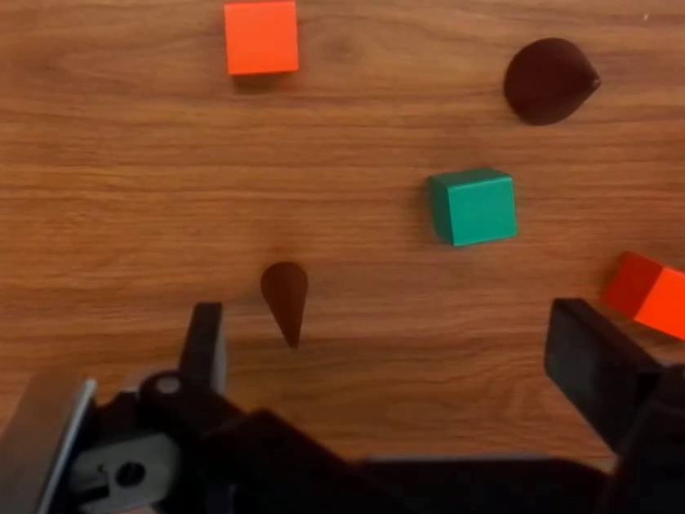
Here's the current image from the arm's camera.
Q1. How far back from the lens is the spot at pixel (41, 34)?
A1. Its depth is about 26.4 centimeters.

Q2. Check which of the spot at pixel (629, 364) and the spot at pixel (493, 158) is farther from the camera.
A2. The more distant is the spot at pixel (493, 158).

Q3. If you stretched a string from the spot at pixel (41, 34) straight to the spot at pixel (149, 266), how long would it be?
A3. Somewhere around 11.9 centimeters.

Q4. Could you tell me how far apart the spot at pixel (117, 144) and the spot at pixel (493, 158) really are?
A4. They're about 18.3 centimeters apart.

Q5. Which is closer to the camera if you compare the spot at pixel (117, 144) and the spot at pixel (514, 343)?
A5. The spot at pixel (117, 144) is closest.

Q6. the depth at the spot at pixel (149, 266)?
A6. 29.8 centimeters or so.

Q7. What distance is there between the spot at pixel (664, 91) and the spot at pixel (629, 364)?
A7. Roughly 22.7 centimeters.

